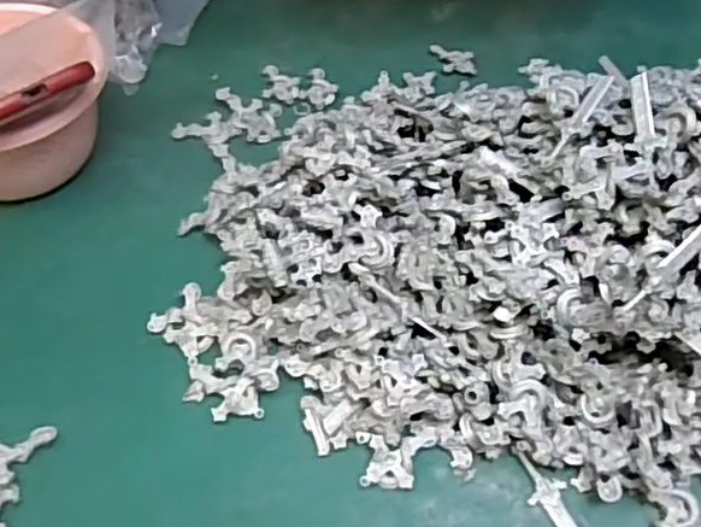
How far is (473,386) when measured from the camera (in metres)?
0.449

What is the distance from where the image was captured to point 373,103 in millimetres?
593

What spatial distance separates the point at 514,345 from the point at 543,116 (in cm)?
15.1

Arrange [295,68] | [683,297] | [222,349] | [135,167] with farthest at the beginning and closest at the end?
[295,68] → [135,167] → [222,349] → [683,297]

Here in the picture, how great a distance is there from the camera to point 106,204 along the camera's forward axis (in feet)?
1.867

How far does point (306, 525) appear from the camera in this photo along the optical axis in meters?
0.425

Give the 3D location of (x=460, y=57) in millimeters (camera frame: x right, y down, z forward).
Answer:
(98, -184, 671)

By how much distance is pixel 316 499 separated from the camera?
0.433m

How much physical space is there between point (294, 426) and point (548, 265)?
0.579 ft

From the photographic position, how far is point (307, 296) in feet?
1.544

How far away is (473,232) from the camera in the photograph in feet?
1.544

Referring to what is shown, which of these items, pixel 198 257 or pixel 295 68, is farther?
pixel 295 68

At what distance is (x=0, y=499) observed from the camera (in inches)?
16.85

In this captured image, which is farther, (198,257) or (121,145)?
(121,145)

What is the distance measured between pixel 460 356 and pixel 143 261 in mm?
229

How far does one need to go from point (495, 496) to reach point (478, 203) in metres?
0.173

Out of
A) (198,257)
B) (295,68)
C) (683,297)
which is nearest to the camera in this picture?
(683,297)

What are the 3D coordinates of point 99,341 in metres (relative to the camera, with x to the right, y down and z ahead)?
(-0.160, 0.049, 0.493)

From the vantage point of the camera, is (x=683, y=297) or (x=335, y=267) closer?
(x=683, y=297)

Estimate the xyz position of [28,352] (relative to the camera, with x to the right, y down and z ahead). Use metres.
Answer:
(-0.202, 0.055, 0.486)

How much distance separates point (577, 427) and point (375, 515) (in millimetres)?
125

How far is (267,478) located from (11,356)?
0.595 feet

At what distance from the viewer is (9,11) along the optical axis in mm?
577
